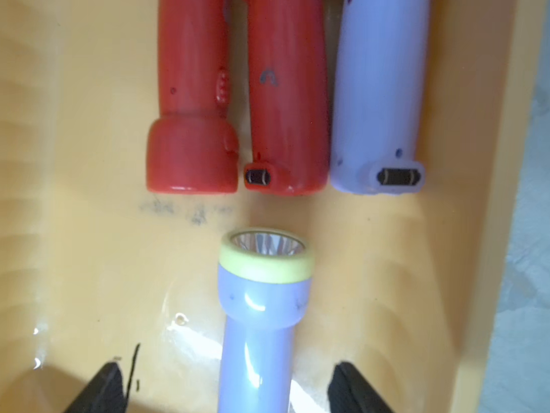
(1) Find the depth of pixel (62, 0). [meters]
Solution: About 0.197 meters
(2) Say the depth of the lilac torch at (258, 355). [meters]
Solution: About 0.158 meters
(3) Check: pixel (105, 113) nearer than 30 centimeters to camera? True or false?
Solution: True
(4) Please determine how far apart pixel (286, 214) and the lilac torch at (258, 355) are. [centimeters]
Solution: About 7.0 centimeters
